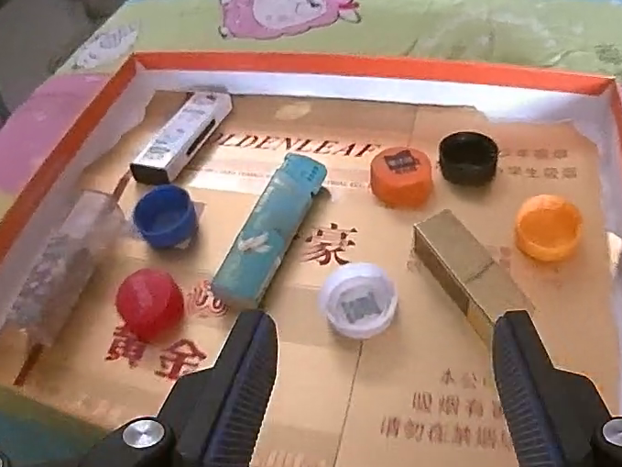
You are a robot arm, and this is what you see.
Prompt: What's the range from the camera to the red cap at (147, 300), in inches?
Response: ~8.8 inches

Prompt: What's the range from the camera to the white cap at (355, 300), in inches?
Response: ~8.8 inches

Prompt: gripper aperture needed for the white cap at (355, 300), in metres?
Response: ~0.030 metres

